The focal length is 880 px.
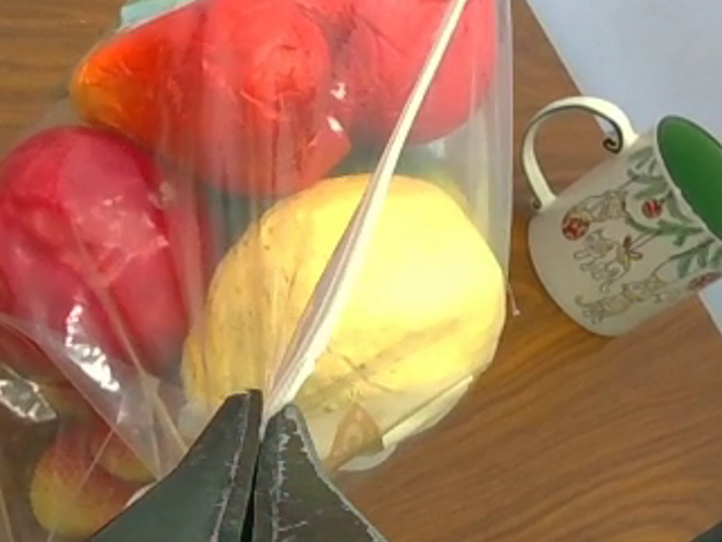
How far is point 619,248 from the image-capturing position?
0.540 metres

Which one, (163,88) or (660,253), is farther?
(660,253)

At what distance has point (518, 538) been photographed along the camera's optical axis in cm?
45.4

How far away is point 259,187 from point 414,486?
28.1 centimetres

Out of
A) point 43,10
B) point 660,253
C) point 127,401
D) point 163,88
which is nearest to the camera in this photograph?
point 127,401

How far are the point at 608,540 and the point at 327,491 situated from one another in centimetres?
43.4

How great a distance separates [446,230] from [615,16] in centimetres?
67.2

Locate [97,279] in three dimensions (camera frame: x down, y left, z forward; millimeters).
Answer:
(2, 59, 194)

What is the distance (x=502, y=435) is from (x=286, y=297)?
346mm

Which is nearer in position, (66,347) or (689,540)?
(66,347)

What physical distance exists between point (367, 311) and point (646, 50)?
68.0 cm

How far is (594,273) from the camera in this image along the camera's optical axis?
0.555 meters

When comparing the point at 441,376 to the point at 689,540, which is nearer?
the point at 441,376

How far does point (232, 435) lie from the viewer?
126 mm

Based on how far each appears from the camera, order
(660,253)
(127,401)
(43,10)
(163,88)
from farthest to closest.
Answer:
(660,253), (43,10), (163,88), (127,401)

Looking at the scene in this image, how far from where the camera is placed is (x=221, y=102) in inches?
7.61

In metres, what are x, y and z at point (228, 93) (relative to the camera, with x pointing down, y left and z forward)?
(-0.039, 0.029, 0.193)

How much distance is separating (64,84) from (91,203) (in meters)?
0.250

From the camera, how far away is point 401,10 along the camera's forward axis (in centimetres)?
20.9

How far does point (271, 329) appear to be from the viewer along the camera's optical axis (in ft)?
0.525

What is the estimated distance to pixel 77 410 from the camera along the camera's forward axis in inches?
7.65

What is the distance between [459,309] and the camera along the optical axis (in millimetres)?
190

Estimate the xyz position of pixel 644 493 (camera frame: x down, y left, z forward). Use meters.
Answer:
(0.135, -0.171, 0.536)
